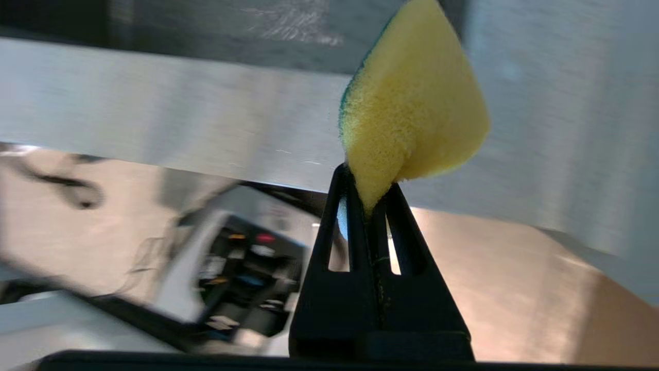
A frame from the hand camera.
Straight-line distance, the surface at (64, 201) to the surface at (145, 197)?
0.38 m
From where this photo was taken, how far away is the surface at (496, 264)?
1.15 m
Give the depth of the surface at (73, 69) relative to the camera.
0.31 m
Tell me if the surface at (536, 345) is nearer to the camera than 1.6 m. Answer yes or no.
yes
Who is nearer to the camera, the surface at (532, 101) or the surface at (145, 197)?
the surface at (532, 101)
